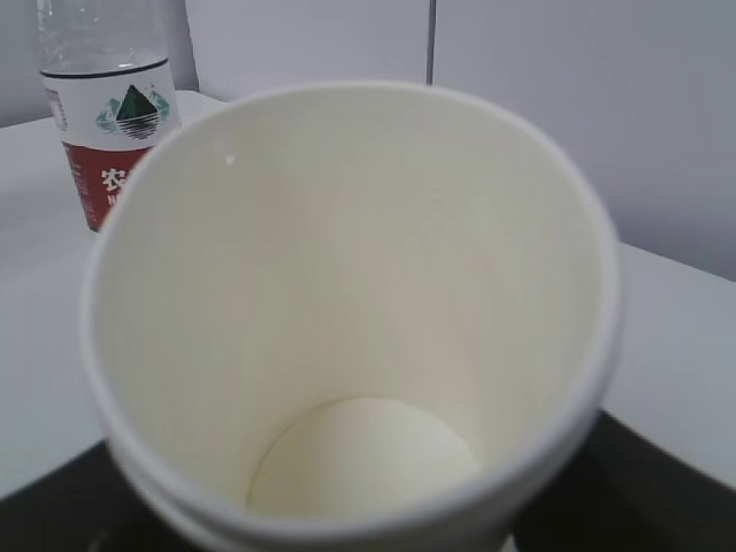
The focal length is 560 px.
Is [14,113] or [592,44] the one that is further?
[14,113]

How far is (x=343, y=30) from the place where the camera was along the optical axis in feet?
1.659

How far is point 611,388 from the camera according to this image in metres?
0.261

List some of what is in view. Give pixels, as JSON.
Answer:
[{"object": "cup", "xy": [358, 346]}]

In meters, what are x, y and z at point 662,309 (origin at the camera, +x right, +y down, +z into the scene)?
(0.159, 0.030, 0.309)

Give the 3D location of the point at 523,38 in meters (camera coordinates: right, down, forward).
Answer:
(0.105, -0.148, 0.389)

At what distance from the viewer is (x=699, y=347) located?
0.281m

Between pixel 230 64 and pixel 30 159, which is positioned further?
pixel 230 64

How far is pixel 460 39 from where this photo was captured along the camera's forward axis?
1.385ft

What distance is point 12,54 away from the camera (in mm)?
658

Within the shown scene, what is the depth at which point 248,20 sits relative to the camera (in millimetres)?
615

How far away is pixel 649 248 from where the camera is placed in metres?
0.384

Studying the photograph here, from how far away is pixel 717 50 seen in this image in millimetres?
312

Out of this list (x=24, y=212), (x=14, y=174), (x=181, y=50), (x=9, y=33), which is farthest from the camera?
(x=181, y=50)

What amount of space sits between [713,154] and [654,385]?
157mm

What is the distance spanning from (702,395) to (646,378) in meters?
0.023

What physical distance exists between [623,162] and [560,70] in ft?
0.243

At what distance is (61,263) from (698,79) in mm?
417
